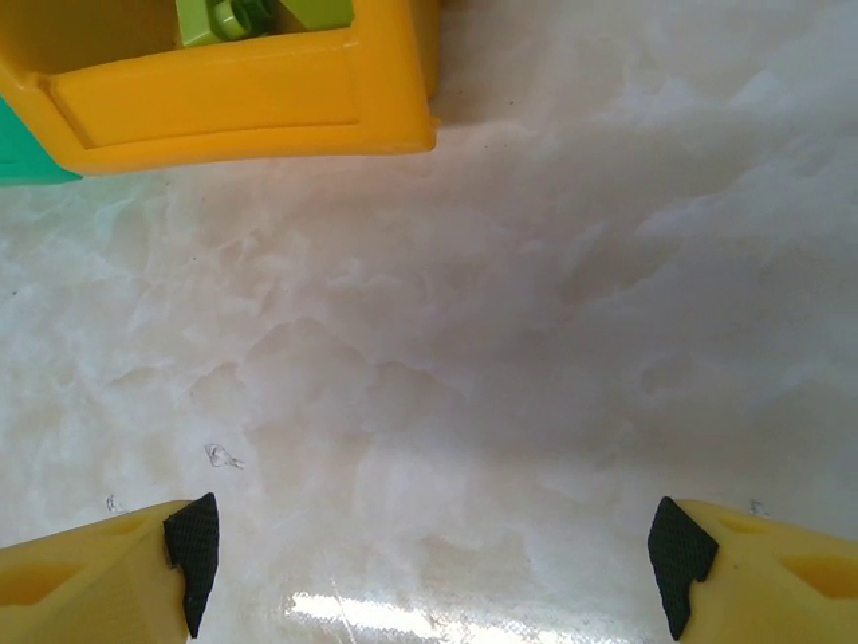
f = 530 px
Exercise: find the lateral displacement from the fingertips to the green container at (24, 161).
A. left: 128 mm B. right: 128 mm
A. left: 128 mm
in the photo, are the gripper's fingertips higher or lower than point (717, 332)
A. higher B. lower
B. lower
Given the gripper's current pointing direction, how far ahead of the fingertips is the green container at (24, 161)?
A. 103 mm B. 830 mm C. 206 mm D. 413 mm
A. 103 mm
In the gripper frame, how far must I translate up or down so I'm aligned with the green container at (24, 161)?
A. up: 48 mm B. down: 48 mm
A. up: 48 mm
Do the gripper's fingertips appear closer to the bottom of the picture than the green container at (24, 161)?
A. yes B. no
A. yes
